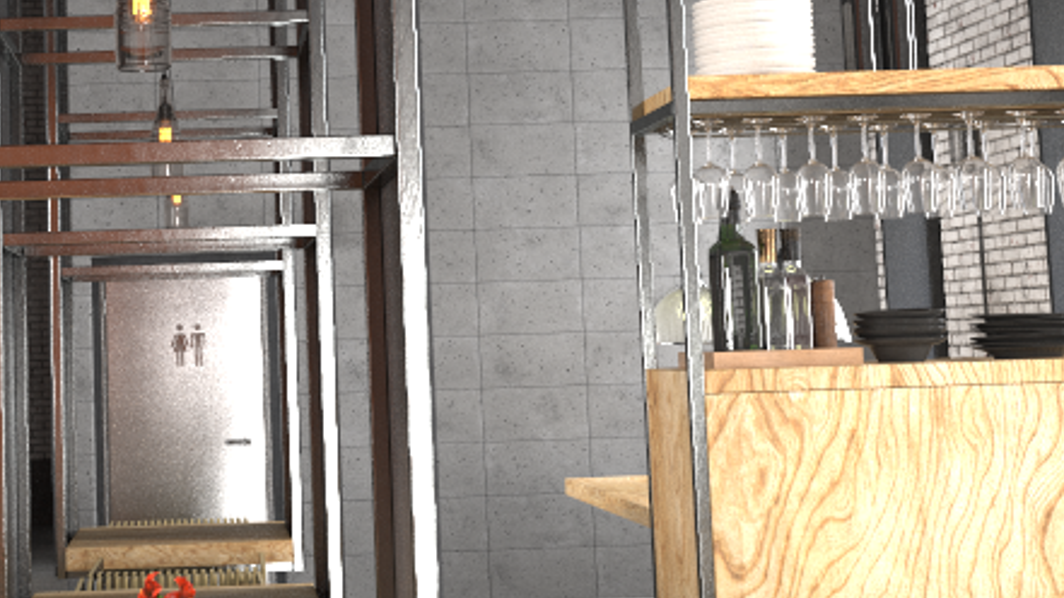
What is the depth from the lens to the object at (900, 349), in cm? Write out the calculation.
Edges: (864, 351), (947, 351)
Real size across the view ≈ 23.4 cm
Apparent size = 947 - 864 = 83 px
Focal length ≈ 2140 px
Distance from the camera = focal length × real size / apparent size = 2140 × 23.4 / 83 = 603.3 cm
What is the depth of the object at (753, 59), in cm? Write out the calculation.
Edges: (691, 61), (815, 59)
Real size across the view ≈ 35.3 cm
Apparent size = √((815 - 691)² + (61 - 59)²) = 124 px
Distance from the camera = focal length × real size / apparent size = 2140 × 35.3 / 124 = 609.2 cm
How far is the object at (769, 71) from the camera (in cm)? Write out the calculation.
Edges: (715, 74), (816, 70)
Real size across the view ≈ 28.6 cm
Apparent size = √((816 - 715)² + (74 - 70)²) = 101 px
Distance from the camera = focal length × real size / apparent size = 2140 × 28.6 / 101 = 606.0 cm
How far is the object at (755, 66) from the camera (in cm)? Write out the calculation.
Edges: (693, 67), (813, 64)
Real size across the view ≈ 34.3 cm
Apparent size = √((813 - 693)² + (67 - 64)²) = 120 px
Distance from the camera = focal length × real size / apparent size = 2140 × 34.3 / 120 = 611.7 cm
